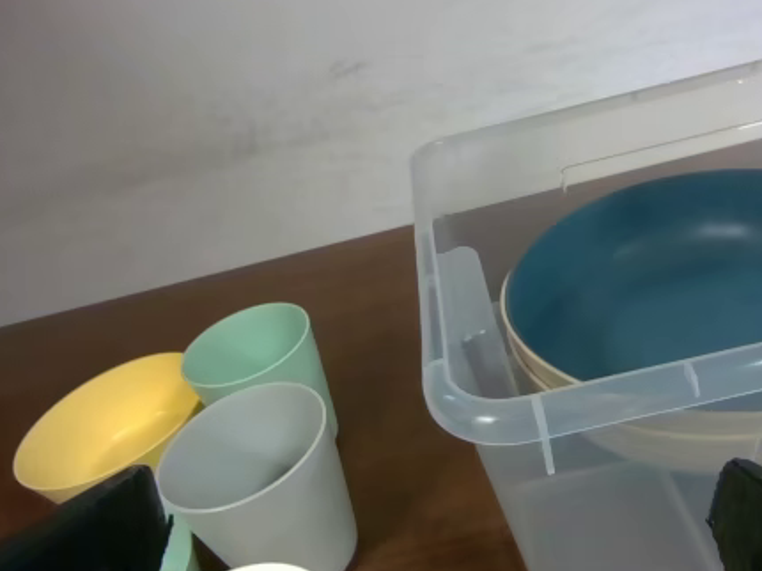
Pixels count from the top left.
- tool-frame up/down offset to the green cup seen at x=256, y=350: 121 millimetres down
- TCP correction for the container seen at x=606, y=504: 57 millimetres right, 84 millimetres down
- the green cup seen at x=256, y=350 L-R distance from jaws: 119 millimetres left
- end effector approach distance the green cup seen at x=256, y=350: 238 millimetres
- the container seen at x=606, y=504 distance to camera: 201 millimetres
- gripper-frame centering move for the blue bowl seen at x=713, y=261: 171 millimetres right, 72 millimetres down
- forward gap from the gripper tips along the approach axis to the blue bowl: 265 millimetres
